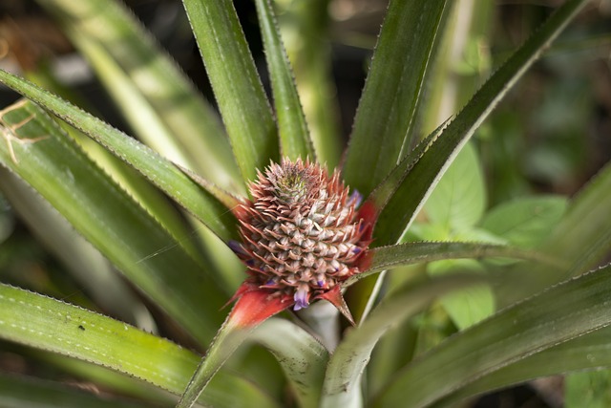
In camera coordinates, the small pineapple has a depth of 62.2 cm.
The long pointed leaf at x=442, y=253 sits 54.4 cm from the camera.
The camera sees point x=8, y=155 at a depth of 67.7 cm.
The z-distance from the camera to point x=118, y=249 is 71.6 cm.
